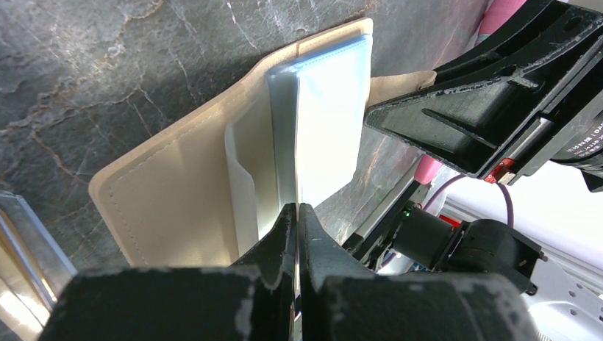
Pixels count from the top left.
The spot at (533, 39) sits 7.2 inches from the camera.
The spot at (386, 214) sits 14.9 inches from the camera.
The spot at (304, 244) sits 3.7 inches from the camera.
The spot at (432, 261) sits 14.5 inches from the camera.
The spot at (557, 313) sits 11.6 inches from the camera.
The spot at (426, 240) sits 14.6 inches from the camera.
